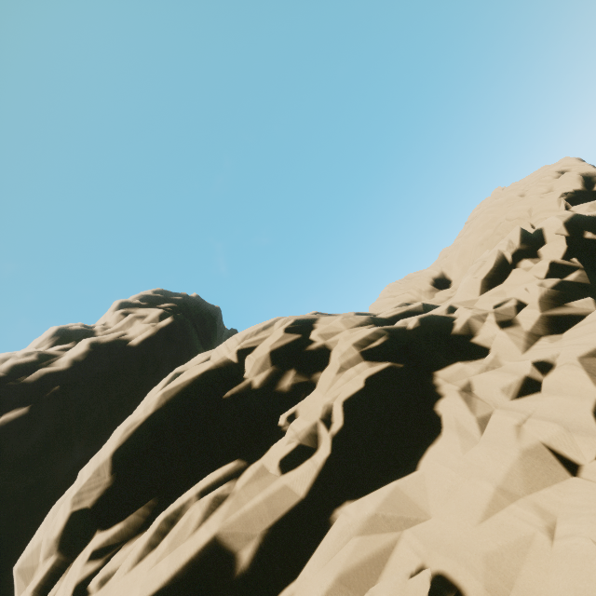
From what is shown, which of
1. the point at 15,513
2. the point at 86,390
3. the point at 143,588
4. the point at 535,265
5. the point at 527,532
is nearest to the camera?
the point at 527,532

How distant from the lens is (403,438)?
9.88 metres

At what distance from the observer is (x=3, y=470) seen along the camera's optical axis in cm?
2030

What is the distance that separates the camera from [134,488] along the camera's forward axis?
10.2 metres

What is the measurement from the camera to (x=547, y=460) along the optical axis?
24.1ft

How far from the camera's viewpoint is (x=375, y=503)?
26.3 feet

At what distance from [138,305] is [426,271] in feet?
112

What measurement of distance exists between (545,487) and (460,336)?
607cm

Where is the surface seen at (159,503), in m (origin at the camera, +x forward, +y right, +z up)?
(9.76, -4.53, -6.72)

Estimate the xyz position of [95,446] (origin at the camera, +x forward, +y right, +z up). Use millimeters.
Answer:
(23406, -15909, -11667)

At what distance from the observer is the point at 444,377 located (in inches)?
424

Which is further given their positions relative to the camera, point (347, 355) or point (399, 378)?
point (347, 355)

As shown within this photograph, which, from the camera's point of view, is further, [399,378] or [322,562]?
[399,378]

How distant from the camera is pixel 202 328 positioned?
42.8 metres

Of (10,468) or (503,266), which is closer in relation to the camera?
(503,266)

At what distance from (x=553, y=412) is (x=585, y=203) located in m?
16.7

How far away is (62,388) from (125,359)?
5.01 meters

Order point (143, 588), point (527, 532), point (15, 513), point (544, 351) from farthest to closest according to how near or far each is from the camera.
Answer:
point (15, 513), point (544, 351), point (143, 588), point (527, 532)

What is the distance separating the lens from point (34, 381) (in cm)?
2461

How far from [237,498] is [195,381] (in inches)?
215

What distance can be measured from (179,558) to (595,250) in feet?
67.2

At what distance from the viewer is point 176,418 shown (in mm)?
11773

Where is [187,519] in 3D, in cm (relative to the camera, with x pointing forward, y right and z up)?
(870, -322, -645)
